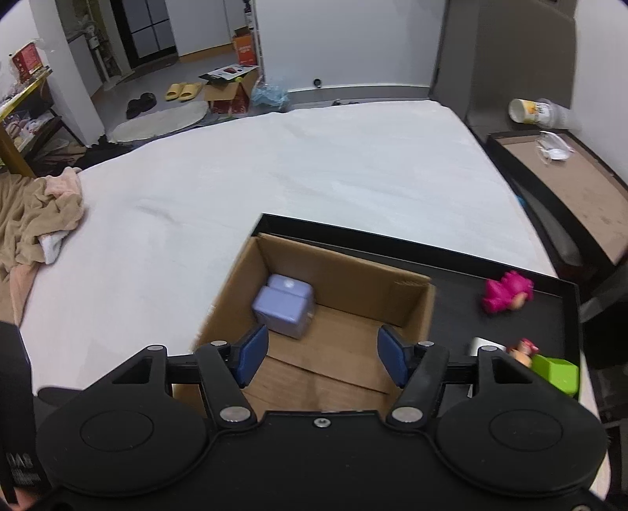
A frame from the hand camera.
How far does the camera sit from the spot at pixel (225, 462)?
42 millimeters from the camera.
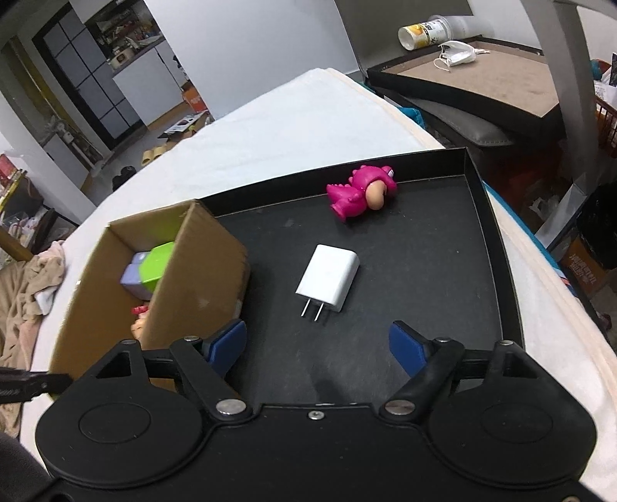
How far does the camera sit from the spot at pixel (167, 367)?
82 millimeters from the camera.
